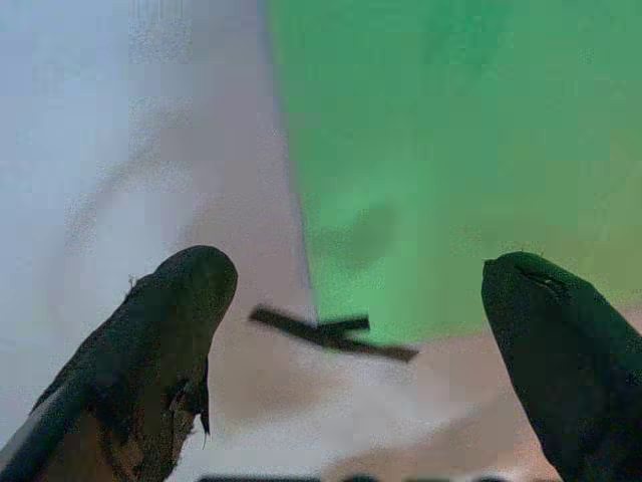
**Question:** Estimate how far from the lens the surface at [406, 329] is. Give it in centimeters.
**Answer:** 24.8

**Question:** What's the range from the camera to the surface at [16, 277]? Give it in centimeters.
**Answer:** 18.5

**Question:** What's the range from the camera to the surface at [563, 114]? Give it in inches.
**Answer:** 6.4

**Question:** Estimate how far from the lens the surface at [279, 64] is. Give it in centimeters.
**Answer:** 13.9

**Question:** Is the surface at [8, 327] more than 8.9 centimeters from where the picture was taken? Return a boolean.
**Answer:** true

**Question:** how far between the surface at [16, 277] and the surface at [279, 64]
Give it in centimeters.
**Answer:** 15.4

